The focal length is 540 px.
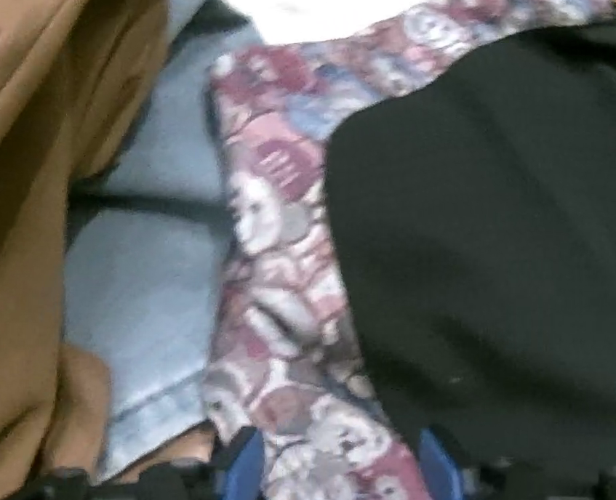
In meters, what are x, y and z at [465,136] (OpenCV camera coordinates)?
(0.071, -0.053, 0.238)

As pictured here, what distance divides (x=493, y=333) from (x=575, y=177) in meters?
0.113

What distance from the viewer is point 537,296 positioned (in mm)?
218

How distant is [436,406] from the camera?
19.2cm

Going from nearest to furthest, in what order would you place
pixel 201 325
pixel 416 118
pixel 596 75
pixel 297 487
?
pixel 297 487 → pixel 201 325 → pixel 416 118 → pixel 596 75

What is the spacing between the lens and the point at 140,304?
0.615 ft

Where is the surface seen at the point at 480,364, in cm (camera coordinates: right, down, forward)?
(6.6, 4.4, 20.0)

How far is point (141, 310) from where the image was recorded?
18.7 cm

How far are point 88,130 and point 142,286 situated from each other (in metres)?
0.059

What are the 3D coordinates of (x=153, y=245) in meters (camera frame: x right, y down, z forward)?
(-0.057, -0.002, 0.197)

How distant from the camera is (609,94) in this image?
30.7 cm

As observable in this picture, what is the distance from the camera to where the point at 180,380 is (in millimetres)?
181

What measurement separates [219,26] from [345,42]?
60 mm

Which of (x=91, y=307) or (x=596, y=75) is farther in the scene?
(x=596, y=75)

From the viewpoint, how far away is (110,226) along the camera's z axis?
197 millimetres

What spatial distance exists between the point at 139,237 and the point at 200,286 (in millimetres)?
30

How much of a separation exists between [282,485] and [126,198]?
0.119 meters

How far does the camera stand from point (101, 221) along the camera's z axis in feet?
0.648

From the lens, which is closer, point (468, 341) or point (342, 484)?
point (342, 484)

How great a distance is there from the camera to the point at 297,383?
6.91 inches

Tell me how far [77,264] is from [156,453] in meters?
0.074

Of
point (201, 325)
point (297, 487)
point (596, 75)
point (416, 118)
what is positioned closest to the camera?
point (297, 487)
